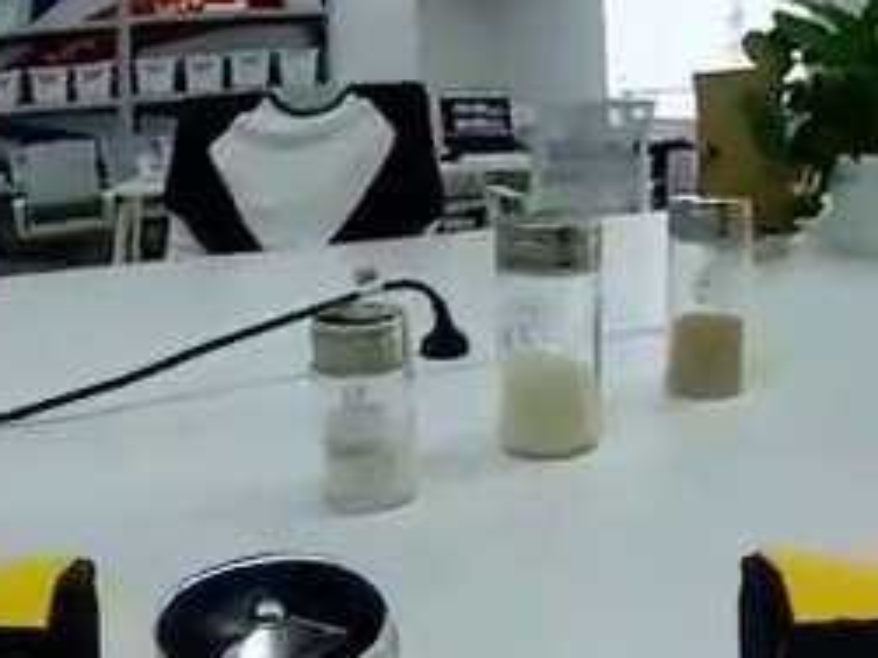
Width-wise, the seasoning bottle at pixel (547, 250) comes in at 5 centimeters.
